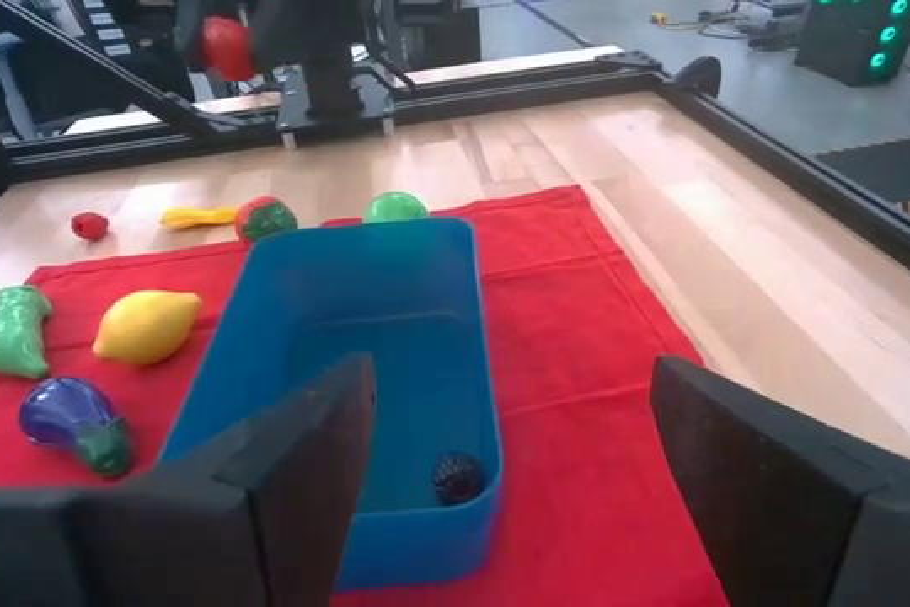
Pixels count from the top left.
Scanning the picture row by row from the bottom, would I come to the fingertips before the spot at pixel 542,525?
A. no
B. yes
A
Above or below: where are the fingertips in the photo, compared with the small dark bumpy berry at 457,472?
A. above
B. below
A
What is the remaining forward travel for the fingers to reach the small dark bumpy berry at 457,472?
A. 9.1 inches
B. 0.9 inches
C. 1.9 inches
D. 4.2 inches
D
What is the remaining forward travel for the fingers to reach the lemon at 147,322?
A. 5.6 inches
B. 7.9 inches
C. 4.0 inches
B
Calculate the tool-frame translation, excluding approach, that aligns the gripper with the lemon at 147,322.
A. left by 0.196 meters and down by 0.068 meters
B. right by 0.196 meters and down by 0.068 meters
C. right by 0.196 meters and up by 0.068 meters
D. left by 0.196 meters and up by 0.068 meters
A
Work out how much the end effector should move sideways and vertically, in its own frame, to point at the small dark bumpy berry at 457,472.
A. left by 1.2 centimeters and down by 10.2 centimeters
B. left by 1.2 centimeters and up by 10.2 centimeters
A
